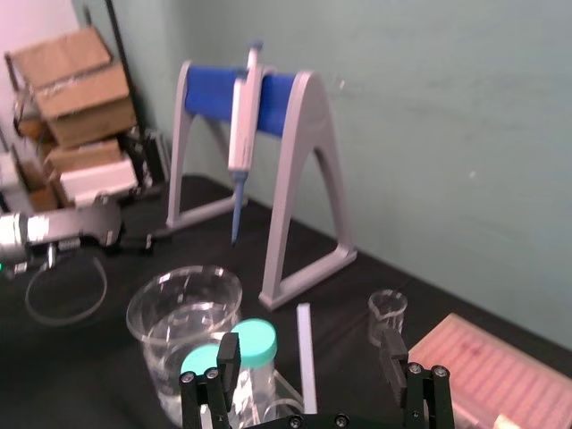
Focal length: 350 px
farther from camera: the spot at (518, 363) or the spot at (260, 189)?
spot at (260, 189)
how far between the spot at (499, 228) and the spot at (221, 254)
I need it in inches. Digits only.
19.6
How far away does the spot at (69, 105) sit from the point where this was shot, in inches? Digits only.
59.7
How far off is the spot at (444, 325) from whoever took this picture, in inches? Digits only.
13.4
